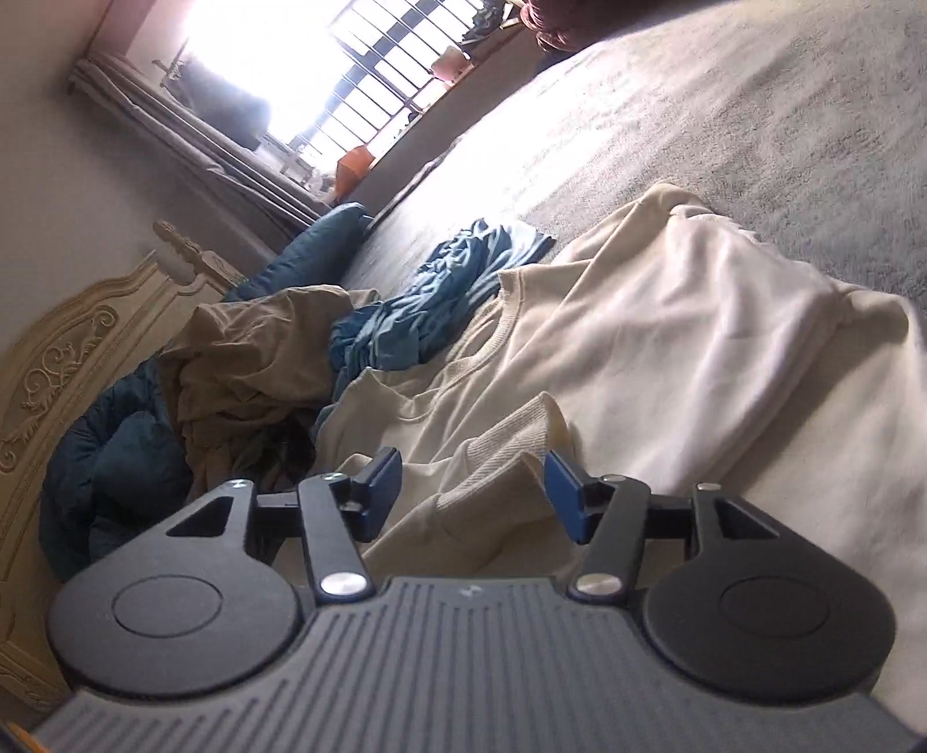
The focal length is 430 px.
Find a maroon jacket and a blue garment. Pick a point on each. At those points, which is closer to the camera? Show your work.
Maroon jacket: pixel (565, 24), depth ≈ 85.0 cm
Blue garment: pixel (400, 333), depth ≈ 42.9 cm
Depths: 42.9 < 85.0
Answer: blue garment
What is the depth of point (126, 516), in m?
0.630
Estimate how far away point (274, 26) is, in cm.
190.7
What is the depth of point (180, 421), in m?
0.581
